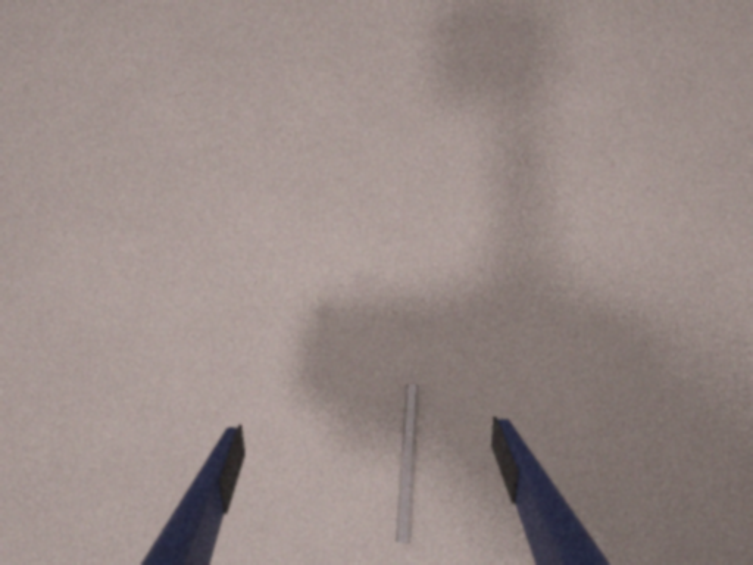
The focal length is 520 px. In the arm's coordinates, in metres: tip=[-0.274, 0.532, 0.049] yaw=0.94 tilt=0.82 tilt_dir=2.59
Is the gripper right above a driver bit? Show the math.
Driver bit: at (408, 465)
Going straight down, the gripper lands at: (384, 463)
Offset right in the image ≈ 0.010 m
Offset up in the image ≈ -0.002 m
Image right, in the arm's axes = (cos(yaw), sin(yaw)) = (cos(0.94), sin(0.94)) = (0.590, 0.808)
Image up, in the arm's axes = (-sin(yaw), cos(yaw)) = (-0.808, 0.590)
Move = offset right × image right + offset up × image up = 0.010 × (0.590, 0.808) + (-0.002) × (-0.808, 0.590) = (0.008, 0.007) m
Target = tip + move = (-0.274, 0.532) + (0.008, 0.007) = (-0.266, 0.539) m
Length of the move = √(0.008² + 0.007²) = 0.011 m
Lined up (within 0.02 m)? 0.011 < 0.02, so yes
